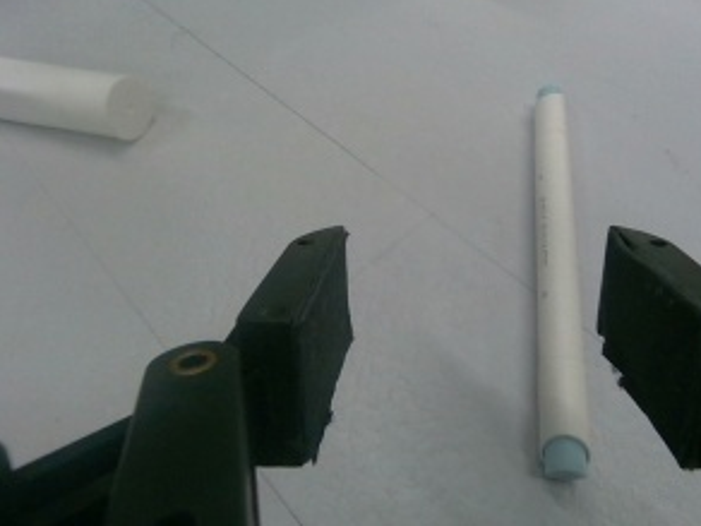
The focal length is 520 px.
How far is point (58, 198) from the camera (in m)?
0.190
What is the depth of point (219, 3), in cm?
27.0
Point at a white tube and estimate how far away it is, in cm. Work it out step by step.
Location: (34, 92)
Edge pixels: (32, 123), (42, 64)
Span in pixels = sqrt((42 - 32)^2 + (123 - 64)^2) = 60 px
Actual span: about 2.3 cm
Depth = focal length * actual span / span in pixels = 520 * 2.3 / 60 = 19.9 cm
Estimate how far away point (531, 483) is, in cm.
13.2
